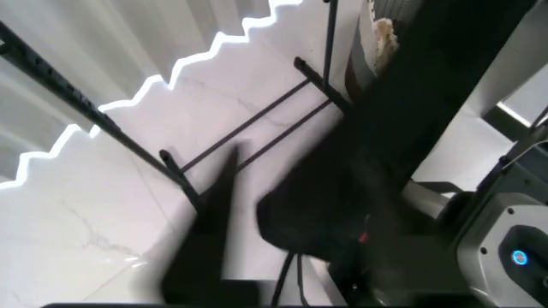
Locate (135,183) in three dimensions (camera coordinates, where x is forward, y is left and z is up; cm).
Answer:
(110.5, 53.2, -11.2)

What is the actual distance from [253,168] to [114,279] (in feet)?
2.04

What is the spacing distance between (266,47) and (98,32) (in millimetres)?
713

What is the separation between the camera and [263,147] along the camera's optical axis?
1.13 m

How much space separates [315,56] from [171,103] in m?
0.70

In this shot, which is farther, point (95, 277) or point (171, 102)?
point (171, 102)

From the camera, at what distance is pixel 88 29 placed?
106.3cm

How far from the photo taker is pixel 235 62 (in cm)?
132.9

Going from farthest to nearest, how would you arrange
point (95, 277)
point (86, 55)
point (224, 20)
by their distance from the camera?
point (224, 20), point (86, 55), point (95, 277)

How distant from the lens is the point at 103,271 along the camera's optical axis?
97.0 cm

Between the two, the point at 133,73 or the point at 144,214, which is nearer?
the point at 144,214

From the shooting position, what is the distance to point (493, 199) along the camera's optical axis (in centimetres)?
34.1

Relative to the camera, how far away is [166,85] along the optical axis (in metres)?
1.30

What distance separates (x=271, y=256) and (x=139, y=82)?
3.282 ft

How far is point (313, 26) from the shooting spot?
1388 mm

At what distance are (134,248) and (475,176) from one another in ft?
4.17

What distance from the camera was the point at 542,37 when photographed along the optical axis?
1.24 m

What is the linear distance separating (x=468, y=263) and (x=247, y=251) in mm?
757

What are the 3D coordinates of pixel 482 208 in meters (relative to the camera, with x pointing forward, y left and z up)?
(0.342, -0.266, -0.066)

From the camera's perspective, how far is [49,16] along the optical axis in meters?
0.97

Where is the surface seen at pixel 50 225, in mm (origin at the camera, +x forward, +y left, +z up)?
(1053, 832, -267)

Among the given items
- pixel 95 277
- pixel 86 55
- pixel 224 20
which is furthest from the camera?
pixel 224 20

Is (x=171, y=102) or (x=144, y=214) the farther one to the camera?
(x=171, y=102)
